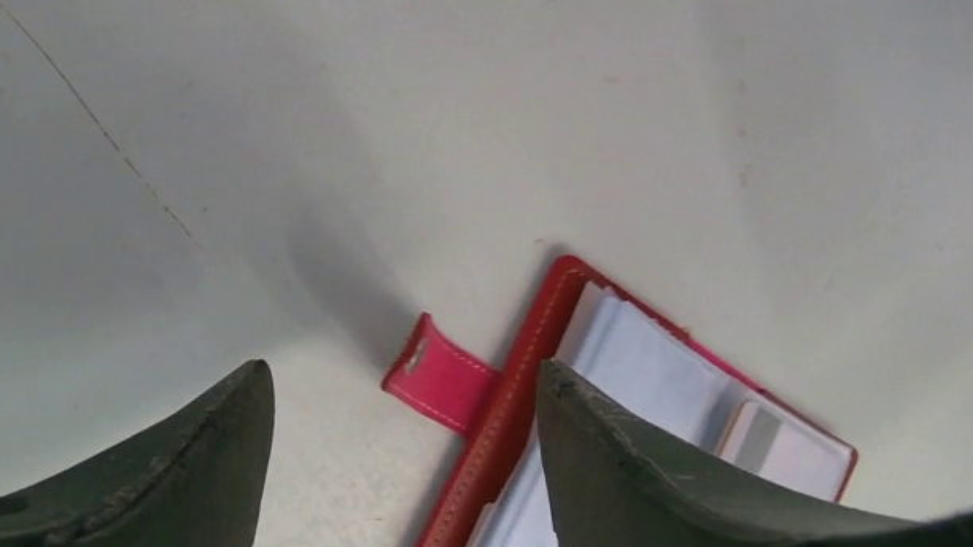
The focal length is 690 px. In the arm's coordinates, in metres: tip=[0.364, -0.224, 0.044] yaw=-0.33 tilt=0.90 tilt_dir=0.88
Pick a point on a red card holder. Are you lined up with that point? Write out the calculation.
Red card holder: pixel (433, 364)
Spot straight below the gripper: (351, 352)
Gap right in the image ~ 0.024 m
Gap up in the image ~ -0.005 m
Image right, in the arm's axes = (cos(yaw), sin(yaw)) = (cos(-0.33), sin(-0.33)) = (0.946, -0.324)
Image up, in the arm's axes = (-sin(yaw), cos(yaw)) = (0.324, 0.946)
Move = gap right * image right + gap up * image up = 0.024 * (0.946, -0.324) + (-0.005) * (0.324, 0.946) = (0.021, -0.013) m
Target = tip + move = (0.364, -0.224) + (0.021, -0.013) = (0.385, -0.237) m
Distance to move = sqrt(0.021**2 + (-0.013)**2) = 0.025 m
Lined up (within 0.02 m)? 0.025 >= 0.02, so no
